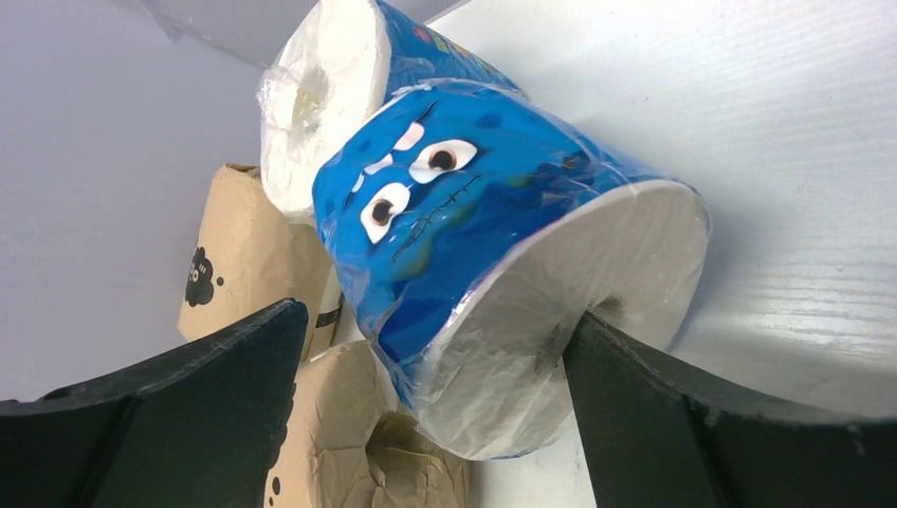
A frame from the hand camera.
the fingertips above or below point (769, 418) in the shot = above
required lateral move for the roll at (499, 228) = right
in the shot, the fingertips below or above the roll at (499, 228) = below
